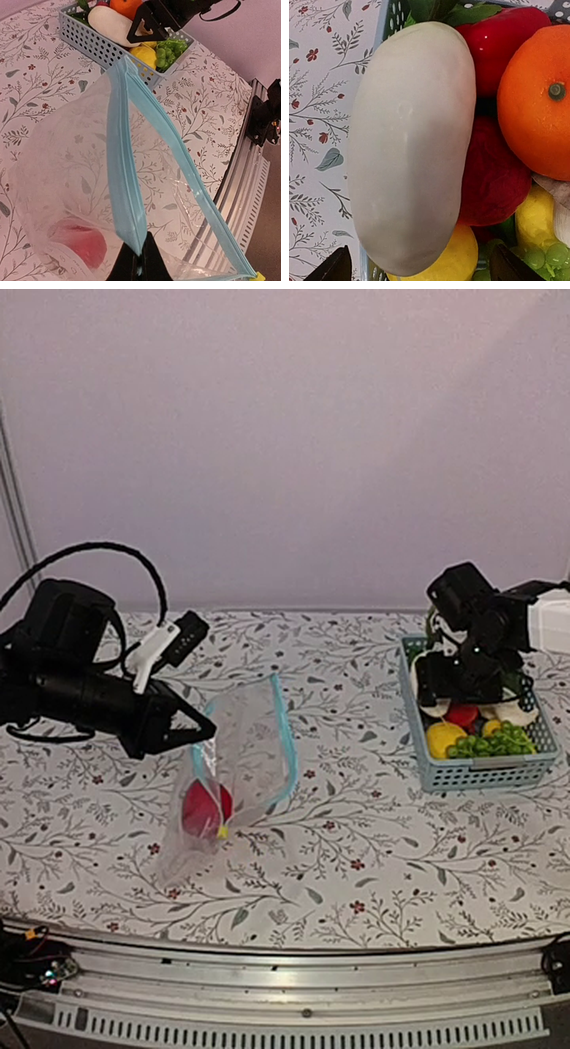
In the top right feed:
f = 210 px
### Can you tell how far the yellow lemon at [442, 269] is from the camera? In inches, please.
Roughly 4.8 in.

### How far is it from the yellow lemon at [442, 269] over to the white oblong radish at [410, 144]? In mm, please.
~94 mm

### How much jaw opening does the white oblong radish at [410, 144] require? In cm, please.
5.0 cm, roughly.

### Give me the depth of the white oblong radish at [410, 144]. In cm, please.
The camera is 7.6 cm from the white oblong radish at [410, 144].

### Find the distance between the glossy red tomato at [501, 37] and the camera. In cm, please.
Roughly 10.0 cm.

